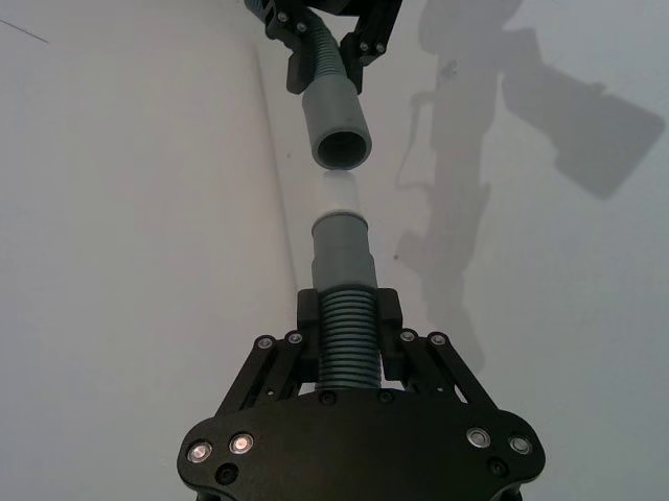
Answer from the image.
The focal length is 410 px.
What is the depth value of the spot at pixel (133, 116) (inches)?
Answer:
Depth: 20.7 in.
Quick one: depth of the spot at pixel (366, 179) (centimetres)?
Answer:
The camera is 42.6 cm from the spot at pixel (366, 179).
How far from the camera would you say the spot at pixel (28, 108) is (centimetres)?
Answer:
It's roughly 43.8 cm from the lens.
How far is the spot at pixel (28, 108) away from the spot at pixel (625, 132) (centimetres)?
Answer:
Roughly 54.9 cm in a straight line.
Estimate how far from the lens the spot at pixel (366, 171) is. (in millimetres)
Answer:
The depth is 430 mm.
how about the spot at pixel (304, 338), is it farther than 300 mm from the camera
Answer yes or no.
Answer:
No
